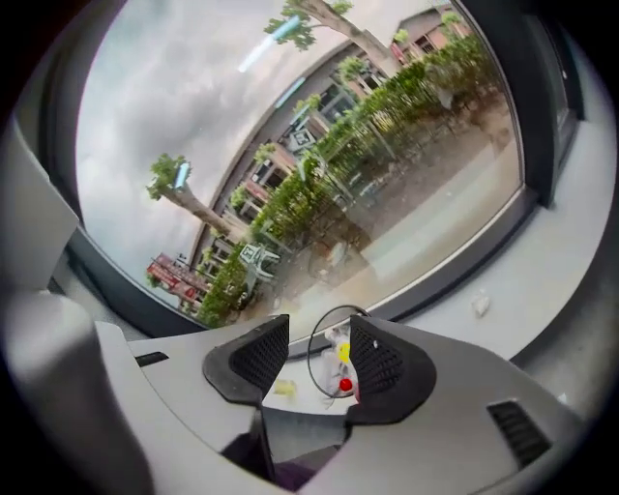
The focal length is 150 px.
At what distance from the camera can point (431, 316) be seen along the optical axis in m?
0.342

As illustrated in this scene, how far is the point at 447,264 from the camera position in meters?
0.342

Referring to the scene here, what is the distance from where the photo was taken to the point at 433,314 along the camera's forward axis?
34.1cm

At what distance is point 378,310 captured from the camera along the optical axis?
454 millimetres

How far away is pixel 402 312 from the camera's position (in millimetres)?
388

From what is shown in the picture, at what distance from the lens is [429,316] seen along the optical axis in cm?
34.7

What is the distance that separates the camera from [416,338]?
0.056 m

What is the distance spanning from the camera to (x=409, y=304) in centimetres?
38.4
